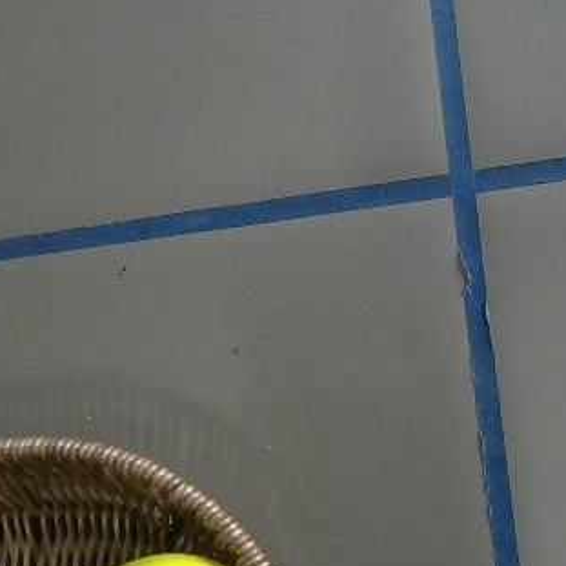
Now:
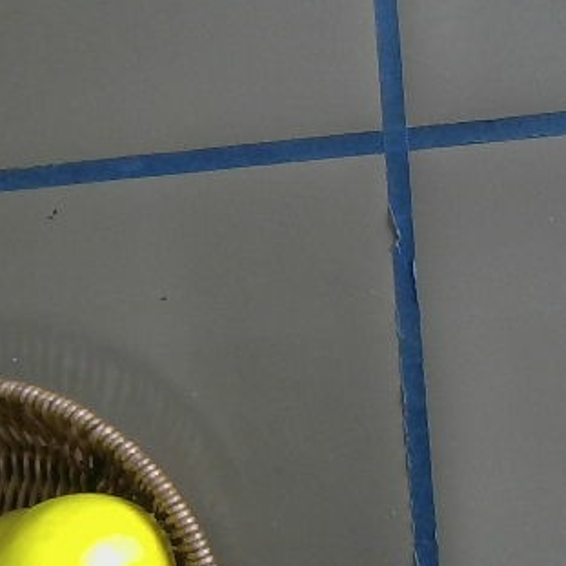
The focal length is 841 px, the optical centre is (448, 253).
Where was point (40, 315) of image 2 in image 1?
[114, 372]
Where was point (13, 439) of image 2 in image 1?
[91, 498]
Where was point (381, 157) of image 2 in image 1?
[448, 201]
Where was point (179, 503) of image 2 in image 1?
[263, 561]
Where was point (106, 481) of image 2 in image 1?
[185, 538]
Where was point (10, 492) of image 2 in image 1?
[89, 551]
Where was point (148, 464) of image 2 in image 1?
[230, 523]
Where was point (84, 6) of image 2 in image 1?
[147, 63]
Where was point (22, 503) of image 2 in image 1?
[102, 562]
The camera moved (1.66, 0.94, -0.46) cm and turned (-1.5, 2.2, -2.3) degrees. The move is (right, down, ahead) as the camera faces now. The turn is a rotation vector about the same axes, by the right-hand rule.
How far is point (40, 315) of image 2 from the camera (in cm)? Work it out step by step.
Match in image 1: (114, 372)
Lens distortion: small
Without the rotation = (114, 372) rotated by (1.5, -2.2, 2.3) degrees = (73, 337)
Disparity in x = 73 - 40 = 33 px
Pixels from centre = 73 - 448 = -375 px
Depth = (focal length * move right - pixels from centre * move ahead) / disparity = (841 * 1.66 - (-375) * (-0.46)) / 33 = (1396.06 - 172.5) / 33 = 1223.56 / 33 = 37.1 cm
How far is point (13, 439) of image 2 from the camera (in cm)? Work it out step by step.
Match in image 1: (91, 498)
Lens distortion: small
Without the rotation = (91, 498) rotated by (1.5, -2.2, 2.3) degrees = (46, 463)
Disparity in x = 46 - 13 = 33 px
Pixels from centre = 46 - 448 = -402 px
Depth = (focal length * move right - pixels from centre * move ahead) / disparity = (841 * 1.66 - (-402) * (-0.46)) / 33 = (1396.06 - 184.92) / 33 = 1211.14 / 33 = 36.7 cm
